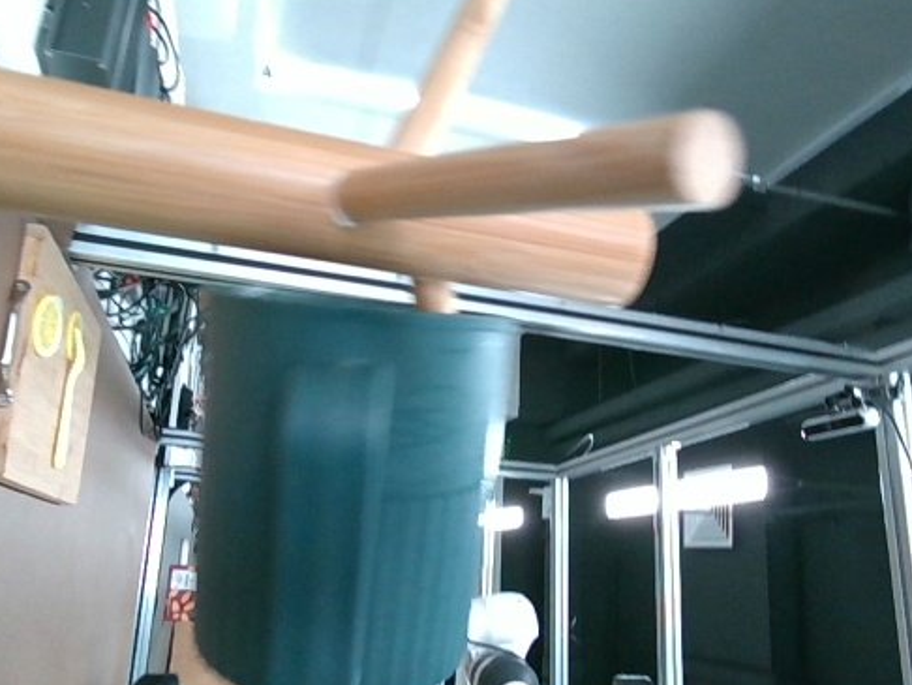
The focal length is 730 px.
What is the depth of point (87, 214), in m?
0.129
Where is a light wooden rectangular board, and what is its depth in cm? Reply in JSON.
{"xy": [21, 440], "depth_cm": 68.3}
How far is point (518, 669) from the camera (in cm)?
119.1
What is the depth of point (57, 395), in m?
0.795
